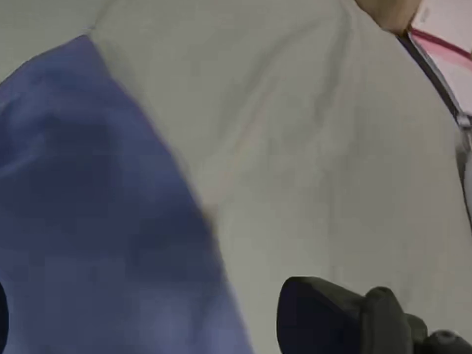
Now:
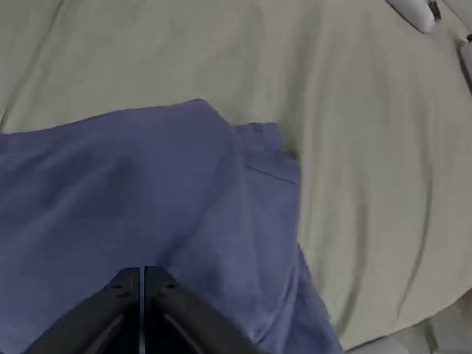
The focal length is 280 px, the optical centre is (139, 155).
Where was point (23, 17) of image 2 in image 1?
out of view
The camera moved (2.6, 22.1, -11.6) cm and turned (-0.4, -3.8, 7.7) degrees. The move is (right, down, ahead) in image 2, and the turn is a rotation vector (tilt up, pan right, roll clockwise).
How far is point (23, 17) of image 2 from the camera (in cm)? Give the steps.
Match in image 1: out of view, so can't triangulate
Depth by eye ~ 31.2 cm
